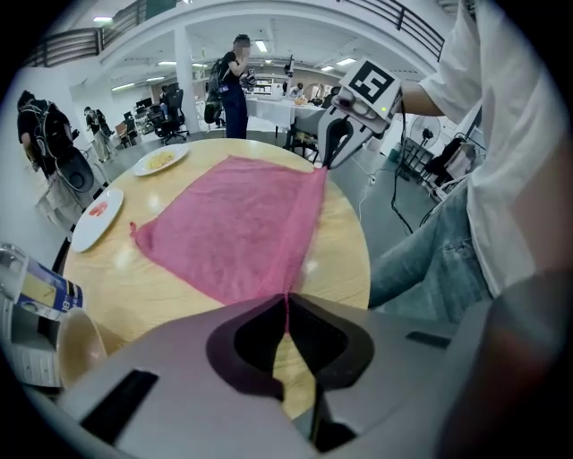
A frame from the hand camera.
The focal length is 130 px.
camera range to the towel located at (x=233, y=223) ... 0.18 m
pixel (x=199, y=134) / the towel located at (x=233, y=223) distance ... 3.55 m
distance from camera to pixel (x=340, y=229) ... 0.20 m
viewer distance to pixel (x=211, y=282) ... 0.13 m
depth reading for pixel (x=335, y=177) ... 1.71 m
